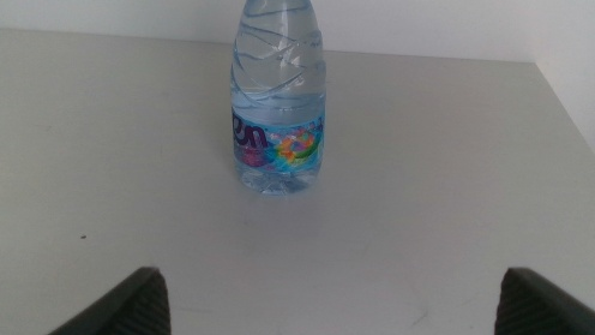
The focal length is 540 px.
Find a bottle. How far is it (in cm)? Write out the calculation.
Pixel: (278, 66)
Opposite edges: (232, 68), (324, 68)
Size in the image = 324 − 232 = 92 px
Real size ≈ 6.1 cm
Distance from the camera = focal length × real size / size in the image = 540 × 6.1 / 92 = 35.8 cm
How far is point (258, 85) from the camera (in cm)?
34.4
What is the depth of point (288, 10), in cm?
33.0
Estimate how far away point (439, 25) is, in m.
0.61
